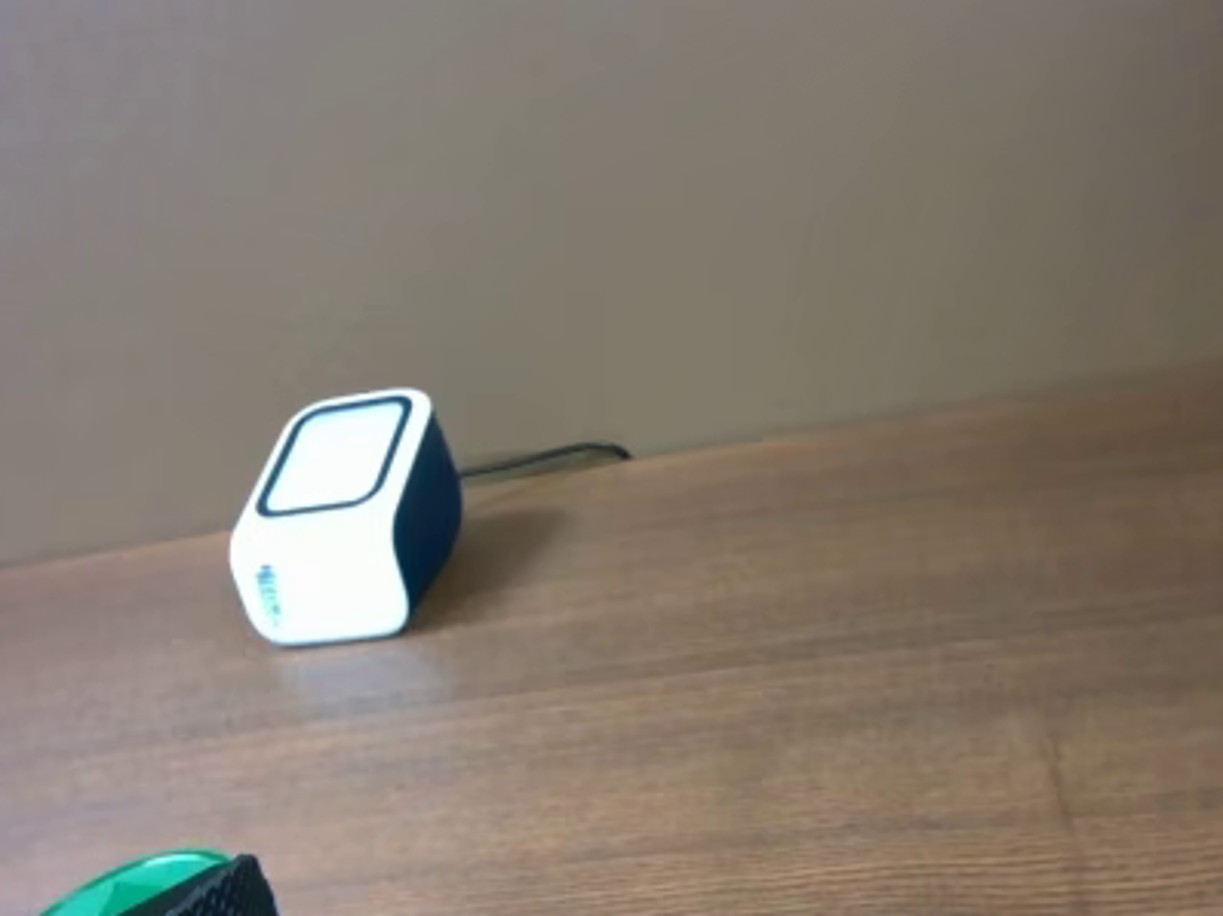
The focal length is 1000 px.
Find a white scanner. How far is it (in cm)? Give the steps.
Pixel: (348, 514)
Edge pixels: (241, 516), (459, 516)
Size in the image = 459 - 241 = 218 px
Physical size ≈ 10.8 cm
Depth = focal length * physical size / size in the image = 1000 * 10.8 / 218 = 49.5 cm
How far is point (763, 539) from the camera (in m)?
0.509
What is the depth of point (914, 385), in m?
0.604
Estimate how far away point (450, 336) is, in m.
0.597
